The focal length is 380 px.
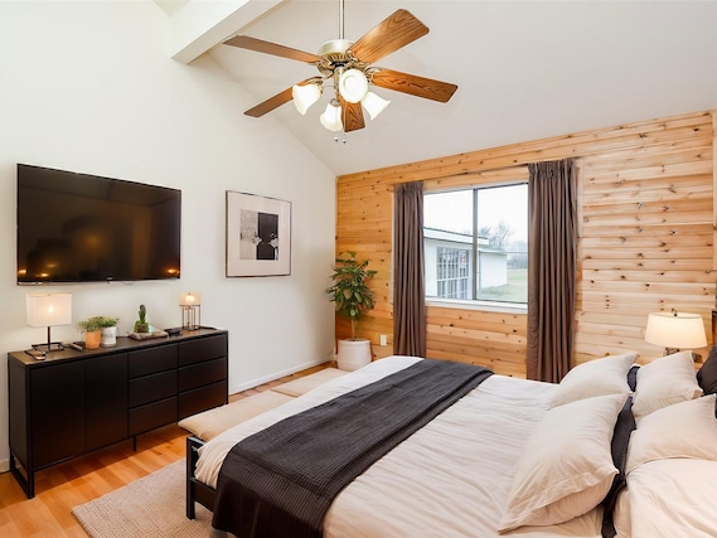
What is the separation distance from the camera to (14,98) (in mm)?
2565

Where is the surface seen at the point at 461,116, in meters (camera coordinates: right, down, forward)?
(1.01, -1.50, 3.78)

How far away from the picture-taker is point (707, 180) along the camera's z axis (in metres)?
3.11

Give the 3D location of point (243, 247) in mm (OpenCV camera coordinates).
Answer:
(-1244, -233, 4122)

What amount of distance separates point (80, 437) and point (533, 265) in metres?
4.00

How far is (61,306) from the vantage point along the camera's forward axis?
250 centimetres

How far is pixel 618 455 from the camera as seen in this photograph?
4.89 ft

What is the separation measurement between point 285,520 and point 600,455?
3.65 ft

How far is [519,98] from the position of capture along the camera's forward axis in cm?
341

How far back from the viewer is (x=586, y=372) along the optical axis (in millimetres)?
2188

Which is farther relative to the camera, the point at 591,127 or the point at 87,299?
the point at 591,127

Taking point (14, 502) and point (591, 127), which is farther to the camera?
point (591, 127)

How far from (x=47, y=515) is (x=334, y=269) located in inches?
147

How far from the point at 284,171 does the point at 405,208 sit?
1.54 meters

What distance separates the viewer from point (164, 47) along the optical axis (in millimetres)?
3393

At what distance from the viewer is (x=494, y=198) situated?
14.4 feet

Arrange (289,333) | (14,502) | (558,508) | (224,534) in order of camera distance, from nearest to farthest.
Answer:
(558,508) < (224,534) < (14,502) < (289,333)

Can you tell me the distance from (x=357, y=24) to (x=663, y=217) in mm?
3009

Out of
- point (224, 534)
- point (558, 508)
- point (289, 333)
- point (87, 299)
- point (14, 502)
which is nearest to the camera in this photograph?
point (558, 508)

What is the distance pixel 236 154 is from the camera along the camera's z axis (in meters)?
4.05

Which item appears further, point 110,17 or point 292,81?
point 292,81

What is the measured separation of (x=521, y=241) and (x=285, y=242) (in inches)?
106

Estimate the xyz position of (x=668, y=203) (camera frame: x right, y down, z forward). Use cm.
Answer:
(260, -55, 325)
